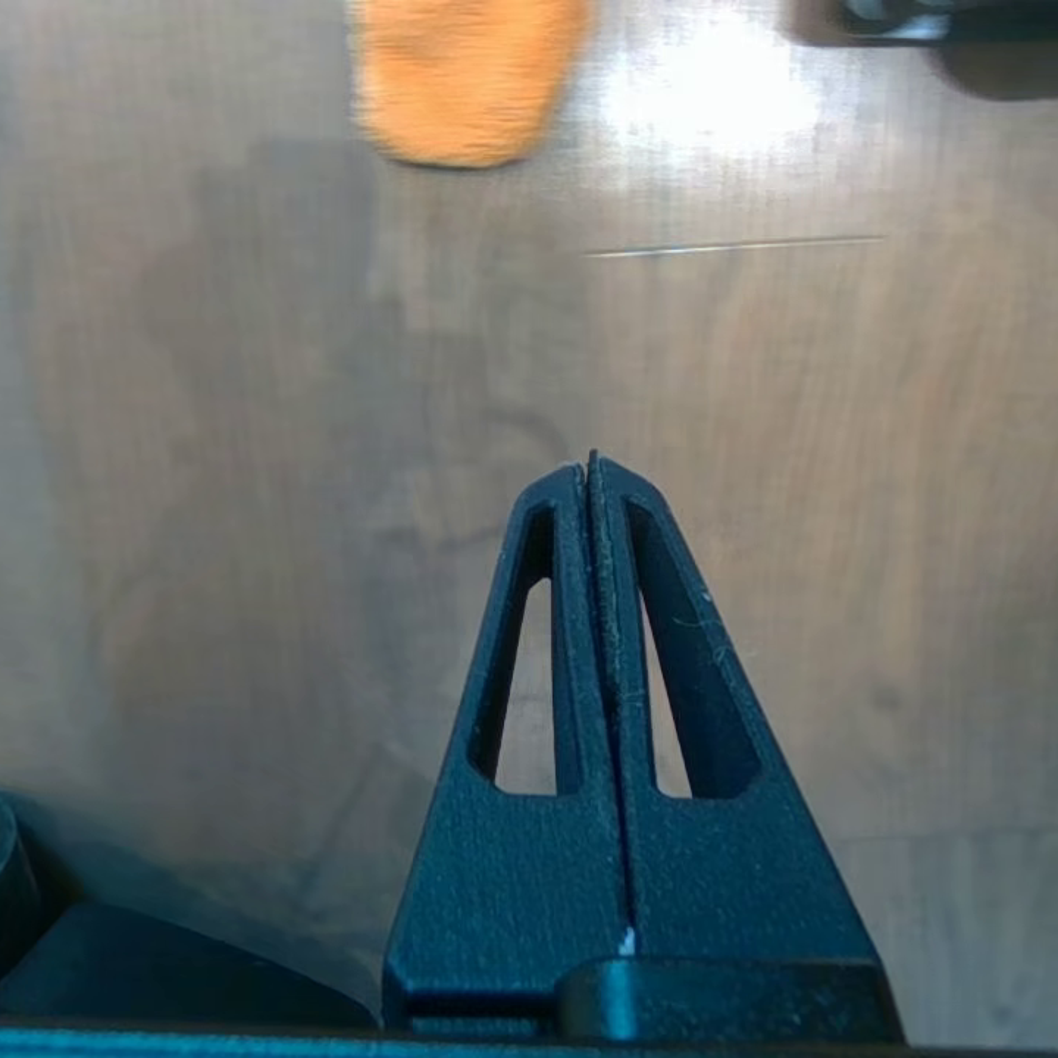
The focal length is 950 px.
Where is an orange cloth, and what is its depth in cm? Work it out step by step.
Pixel: (465, 60)
Edges: (359, 83), (563, 83)
Span in the image = 563 - 359 = 204 px
Real span ~ 7.9 cm
Depth = focal length * real span / span in the image = 950 * 7.9 / 204 = 36.8 cm
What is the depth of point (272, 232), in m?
0.402
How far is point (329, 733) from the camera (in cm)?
48.8
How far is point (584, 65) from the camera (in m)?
0.381
